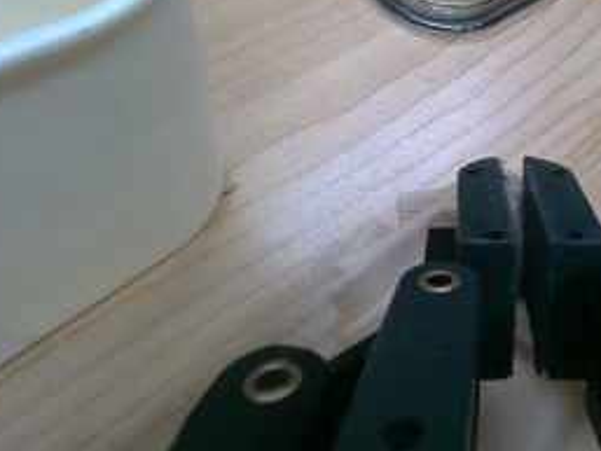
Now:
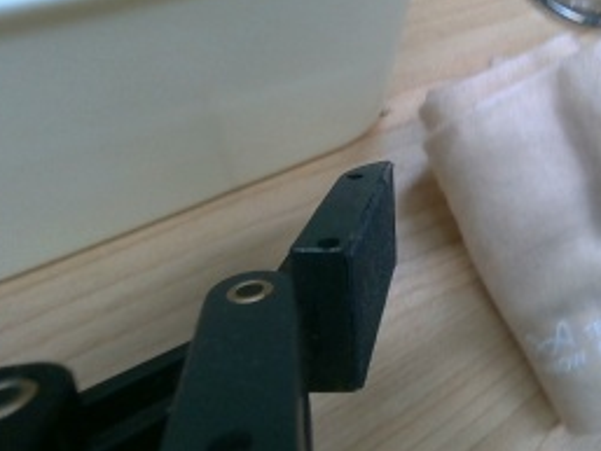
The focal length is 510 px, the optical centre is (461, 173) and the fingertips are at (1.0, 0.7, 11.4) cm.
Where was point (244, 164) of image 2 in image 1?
[29, 322]
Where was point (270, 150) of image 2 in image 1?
[69, 291]
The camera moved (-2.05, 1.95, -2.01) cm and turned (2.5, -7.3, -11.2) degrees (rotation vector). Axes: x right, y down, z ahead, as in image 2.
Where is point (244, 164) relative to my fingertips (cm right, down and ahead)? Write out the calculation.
Match in image 1: (29, 322)
Lens distortion: small
With the camera's turn undone = (29, 322) rotated by (-2.5, 7.3, 11.2) degrees = (106, 257)
Shift in x = 106 - 244 = -138 px
Pixels from centre = 106 - 461 = -355 px
Depth = (focal length × move right - pixels from centre × move ahead) / shift = (510 × (-2.05) - (-355) × (-2.01)) / (-138) = (-1045.5 - 713.55) / (-138) = -1759.05 / (-138) = 12.7 cm
Right of the camera = (x - centre x) × depth / focal length = (244 - 461) × 12.7 / 510 = -5.4 cm
Down from the camera = (y - centre y) × depth / focal length = (164 - 173) × 12.7 / 510 = -0.2 cm
From the fingertips = (right, down, depth) - fingertips = (-5.4, -0.2, 12.7) - (1.0, 0.7, 11.4) = (-6.4, -0.9, 1.3) cm
Would closing now pinch that exact spot? no
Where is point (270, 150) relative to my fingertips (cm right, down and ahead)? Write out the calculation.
Match in image 1: (69, 291)
Lens distortion: small
With the camera's turn undone = (69, 291) rotated by (-2.5, 7.3, 11.2) degrees = (145, 237)
Shift in x = 145 - 270 = -125 px
Pixels from centre = 145 - 461 = -316 px
Depth = (focal length × move right - pixels from centre × move ahead) / shift = (510 × (-2.05) - (-316) × (-2.01)) / (-125) = (-1045.5 - 635.16) / (-125) = -1680.66 / (-125) = 13.4 cm
Right of the camera = (x - centre x) × depth / focal length = (270 - 461) × 13.4 / 510 = -5.0 cm
Down from the camera = (y - centre y) × depth / focal length = (150 - 173) × 13.4 / 510 = -0.6 cm
From the fingertips = (right, down, depth) - fingertips = (-5.0, -0.6, 13.4) - (1.0, 0.7, 11.4) = (-6.0, -1.3, 2.0) cm
Would closing now pinch that exact spot? no
